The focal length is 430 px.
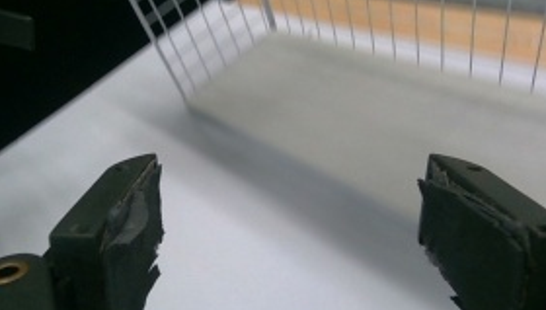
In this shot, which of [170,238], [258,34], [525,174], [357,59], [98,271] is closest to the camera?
[98,271]

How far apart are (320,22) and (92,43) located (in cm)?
91.4

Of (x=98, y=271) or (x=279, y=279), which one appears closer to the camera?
(x=98, y=271)

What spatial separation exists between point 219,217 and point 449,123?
207 millimetres

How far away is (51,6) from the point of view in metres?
1.09

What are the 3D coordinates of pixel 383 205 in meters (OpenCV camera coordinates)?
(0.082, 0.038, 0.320)

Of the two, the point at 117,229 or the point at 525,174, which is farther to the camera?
the point at 525,174

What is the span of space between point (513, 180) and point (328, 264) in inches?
5.53

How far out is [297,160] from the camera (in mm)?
375

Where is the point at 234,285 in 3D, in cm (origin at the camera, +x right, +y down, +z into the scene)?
(-2.9, 9.9, 31.9)

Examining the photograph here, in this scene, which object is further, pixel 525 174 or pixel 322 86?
pixel 322 86

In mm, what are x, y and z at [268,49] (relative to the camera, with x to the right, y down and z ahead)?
(-6, -126, 509)

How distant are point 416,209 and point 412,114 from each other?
100 mm

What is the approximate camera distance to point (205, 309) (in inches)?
12.28

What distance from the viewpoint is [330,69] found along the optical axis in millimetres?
446

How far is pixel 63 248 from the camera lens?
2.59 inches

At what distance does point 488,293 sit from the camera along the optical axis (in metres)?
0.08

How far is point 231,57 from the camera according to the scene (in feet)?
1.73

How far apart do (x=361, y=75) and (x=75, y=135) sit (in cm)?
35.5

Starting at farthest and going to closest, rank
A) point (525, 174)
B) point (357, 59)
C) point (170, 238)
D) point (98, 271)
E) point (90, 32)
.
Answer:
point (90, 32)
point (357, 59)
point (170, 238)
point (525, 174)
point (98, 271)

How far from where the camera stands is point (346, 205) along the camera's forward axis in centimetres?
34.0

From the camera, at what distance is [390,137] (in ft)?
1.17

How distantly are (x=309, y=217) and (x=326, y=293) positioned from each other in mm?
67
